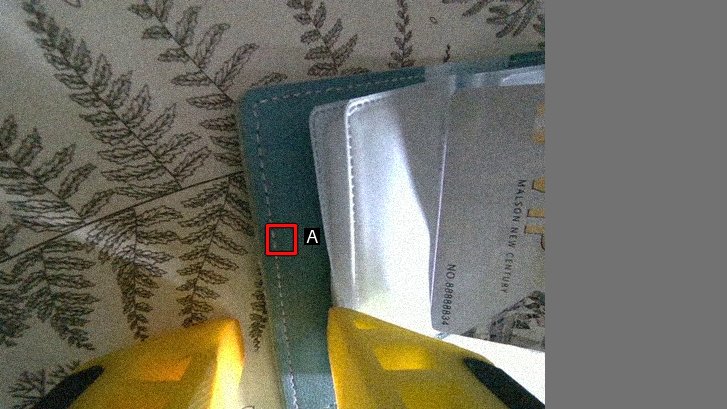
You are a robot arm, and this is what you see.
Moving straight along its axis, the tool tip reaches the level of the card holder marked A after 0.2 inches.
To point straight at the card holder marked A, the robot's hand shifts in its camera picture up.
